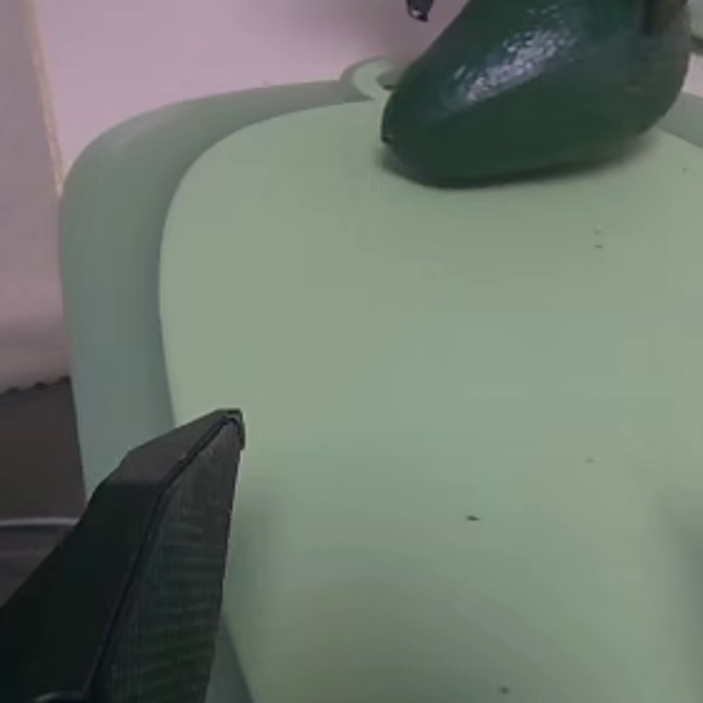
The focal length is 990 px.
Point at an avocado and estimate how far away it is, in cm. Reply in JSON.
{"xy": [549, 73], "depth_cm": 25.7}
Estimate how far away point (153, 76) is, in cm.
31.6
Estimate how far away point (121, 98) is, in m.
0.301
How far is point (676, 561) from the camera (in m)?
0.176
